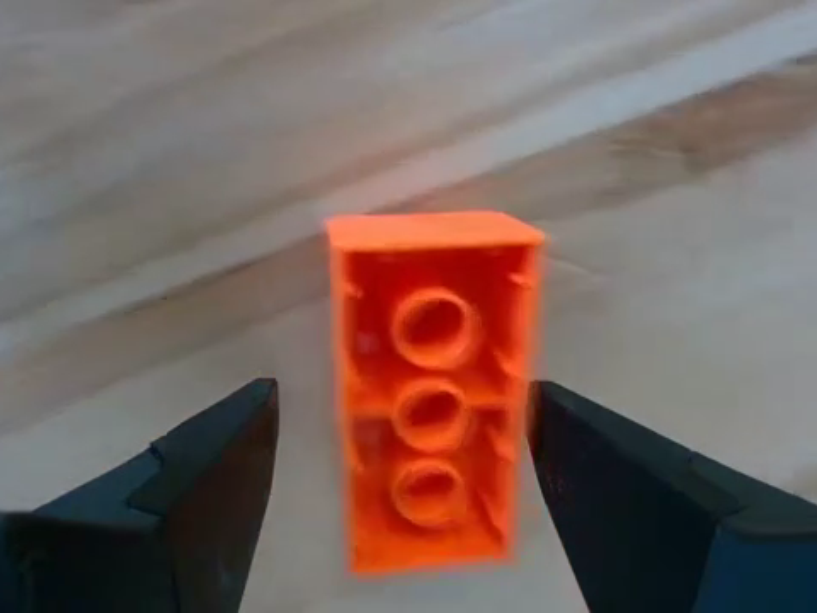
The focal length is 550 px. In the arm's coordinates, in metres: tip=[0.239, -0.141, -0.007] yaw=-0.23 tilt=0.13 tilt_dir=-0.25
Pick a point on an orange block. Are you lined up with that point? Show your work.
Orange block: at (433, 406)
Spot straight below the gripper: (411, 408)
Gap right in the image: about 0.002 m
Gap up in the image: about 0.007 m
Image right, in the arm's axes = (cos(yaw), sin(yaw)) = (cos(-0.23), sin(-0.23)) = (0.974, -0.228)
Image up, in the arm's axes = (-sin(yaw), cos(yaw)) = (0.228, 0.974)
Move = gap right * image right + gap up * image up = 0.002 * (0.974, -0.228) + 0.007 * (0.228, 0.974) = (0.004, 0.006) m
Goal = tip + move = (0.239, -0.141) + (0.004, 0.006) = (0.243, -0.135) m
Length of the move = sqrt(0.004^2 + 0.006^2) = 0.007 m
Lined up (within 0.02 m)? 0.007 < 0.02, so yes
